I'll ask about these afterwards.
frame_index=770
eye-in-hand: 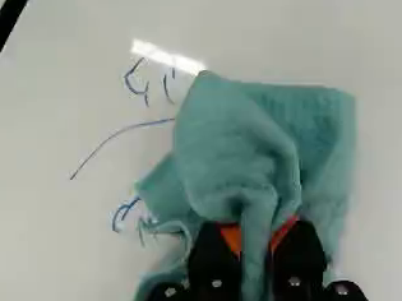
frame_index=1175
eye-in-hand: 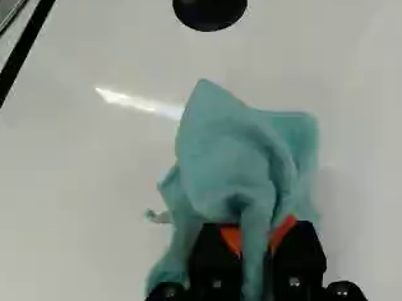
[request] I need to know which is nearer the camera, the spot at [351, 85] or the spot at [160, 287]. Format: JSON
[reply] {"estimate": "spot at [160, 287]"}
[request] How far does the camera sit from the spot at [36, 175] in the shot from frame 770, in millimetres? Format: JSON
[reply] {"estimate_mm": 241}
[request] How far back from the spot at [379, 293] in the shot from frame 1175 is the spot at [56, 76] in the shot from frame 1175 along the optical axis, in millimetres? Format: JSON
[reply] {"estimate_mm": 132}
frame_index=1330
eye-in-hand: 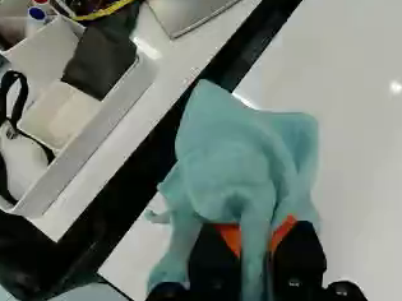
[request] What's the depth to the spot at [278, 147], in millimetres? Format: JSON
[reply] {"estimate_mm": 141}
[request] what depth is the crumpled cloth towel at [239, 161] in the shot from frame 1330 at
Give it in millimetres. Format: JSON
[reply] {"estimate_mm": 140}
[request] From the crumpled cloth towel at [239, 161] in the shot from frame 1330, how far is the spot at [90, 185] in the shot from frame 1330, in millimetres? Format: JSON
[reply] {"estimate_mm": 325}
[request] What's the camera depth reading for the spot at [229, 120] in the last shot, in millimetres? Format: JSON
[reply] {"estimate_mm": 150}
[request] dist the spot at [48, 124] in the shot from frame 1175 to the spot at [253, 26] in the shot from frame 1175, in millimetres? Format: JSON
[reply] {"estimate_mm": 251}
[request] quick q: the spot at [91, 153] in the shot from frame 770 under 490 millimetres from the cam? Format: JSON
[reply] {"estimate": true}
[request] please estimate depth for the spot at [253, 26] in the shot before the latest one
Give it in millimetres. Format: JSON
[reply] {"estimate_mm": 356}
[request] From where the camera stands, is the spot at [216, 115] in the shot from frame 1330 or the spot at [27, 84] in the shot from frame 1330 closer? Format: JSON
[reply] {"estimate": "spot at [216, 115] in the shot from frame 1330"}
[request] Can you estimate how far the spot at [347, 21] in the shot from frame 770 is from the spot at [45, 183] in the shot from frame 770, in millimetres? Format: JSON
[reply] {"estimate_mm": 258}
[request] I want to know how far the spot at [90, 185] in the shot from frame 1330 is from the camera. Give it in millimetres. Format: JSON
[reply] {"estimate_mm": 421}
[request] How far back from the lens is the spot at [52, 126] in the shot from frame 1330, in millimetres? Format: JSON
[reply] {"estimate_mm": 453}
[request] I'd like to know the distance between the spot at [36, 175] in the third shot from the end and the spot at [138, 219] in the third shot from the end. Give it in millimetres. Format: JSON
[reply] {"estimate_mm": 82}
